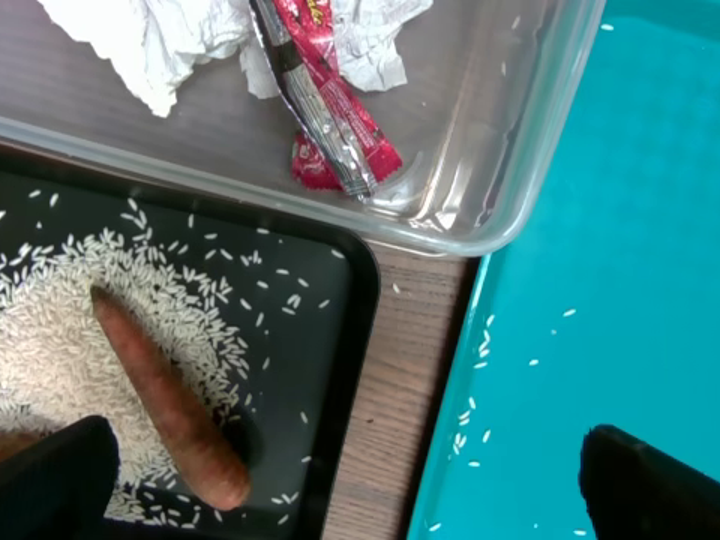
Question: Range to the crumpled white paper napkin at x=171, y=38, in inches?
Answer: Around 8 in.

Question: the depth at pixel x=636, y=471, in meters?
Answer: It's 0.08 m away.

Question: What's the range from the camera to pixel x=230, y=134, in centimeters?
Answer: Roughly 24 cm from the viewpoint.

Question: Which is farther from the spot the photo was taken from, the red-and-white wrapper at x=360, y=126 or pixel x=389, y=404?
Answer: My answer is pixel x=389, y=404.

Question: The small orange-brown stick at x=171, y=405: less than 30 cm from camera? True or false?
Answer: true

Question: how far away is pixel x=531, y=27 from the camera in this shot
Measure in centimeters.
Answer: Estimated at 25 cm.

